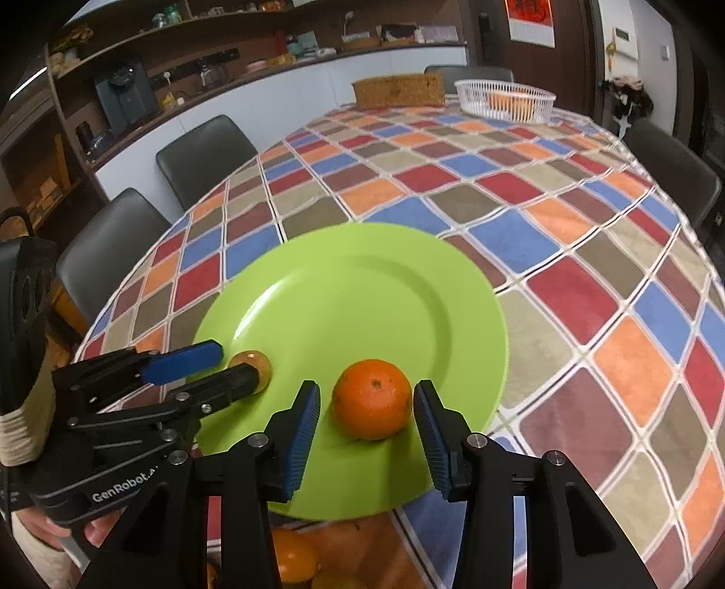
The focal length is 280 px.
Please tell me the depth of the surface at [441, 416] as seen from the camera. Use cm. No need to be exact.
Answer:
9
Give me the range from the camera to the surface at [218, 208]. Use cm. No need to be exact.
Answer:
40
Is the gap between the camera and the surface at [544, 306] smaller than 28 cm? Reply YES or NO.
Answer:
YES
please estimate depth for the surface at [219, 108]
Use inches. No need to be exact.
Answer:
32
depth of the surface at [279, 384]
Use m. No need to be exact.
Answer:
0.17
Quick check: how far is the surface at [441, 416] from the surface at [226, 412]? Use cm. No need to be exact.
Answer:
14
